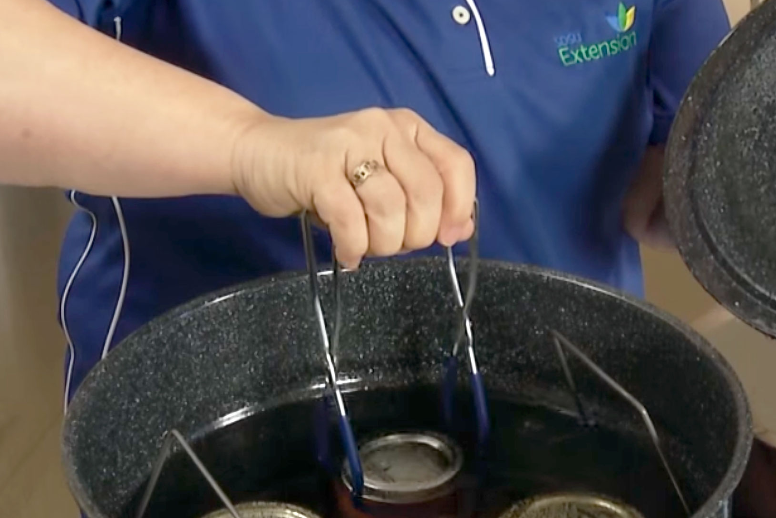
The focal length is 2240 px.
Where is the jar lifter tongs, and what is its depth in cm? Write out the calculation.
Pixel: (332, 349)
Edge pixels: (307, 212), (358, 504)
Apparent size = sqrt((358 - 307)**2 + (504 - 212)**2) = 296 px
Actual size ~ 14.5 cm
Depth = focal length * actual size / apparent size = 2240 * 14.5 / 296 = 109.7 cm
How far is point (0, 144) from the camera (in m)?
1.089
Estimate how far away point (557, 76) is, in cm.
129.1
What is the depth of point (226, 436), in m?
1.131
